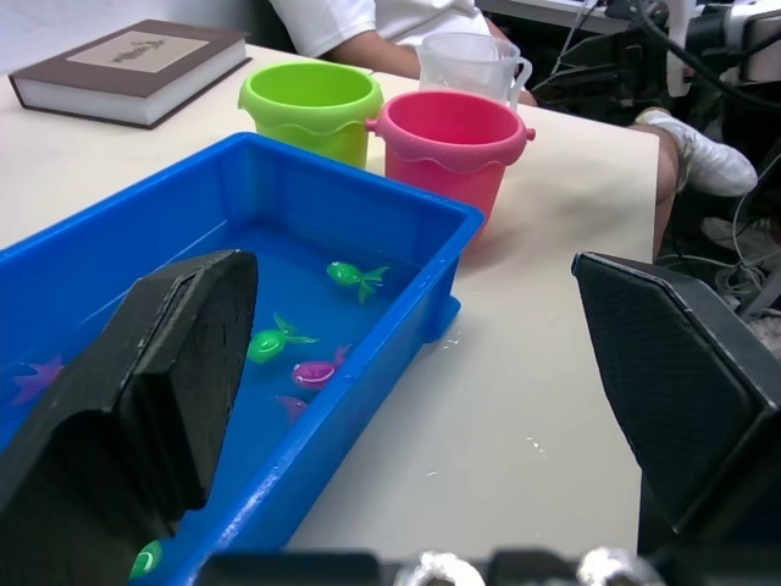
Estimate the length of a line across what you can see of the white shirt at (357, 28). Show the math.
Physical size ≈ 37.3 cm
Edges: (287, 28), (487, 28)
Size in pixels = 487 − 287 = 200 px
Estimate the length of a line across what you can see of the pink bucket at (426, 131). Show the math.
Physical size ≈ 10.1 cm
Edges: (382, 108), (503, 171)
Size in pixels = √((503 − 382)² + (171 − 108)²) = 136 px
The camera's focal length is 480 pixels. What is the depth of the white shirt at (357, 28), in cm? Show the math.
Depth = focal length × physical size ÷ size in pixels = 480 × 37.3 ÷ 200 = 89.5 cm
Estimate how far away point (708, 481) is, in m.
0.06
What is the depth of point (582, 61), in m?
0.39
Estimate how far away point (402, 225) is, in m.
0.32
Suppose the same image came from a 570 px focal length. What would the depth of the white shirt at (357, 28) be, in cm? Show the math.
Depth = focal length × physical size ÷ size in pixels = 570 × 37.3 ÷ 200 = 106.3 cm
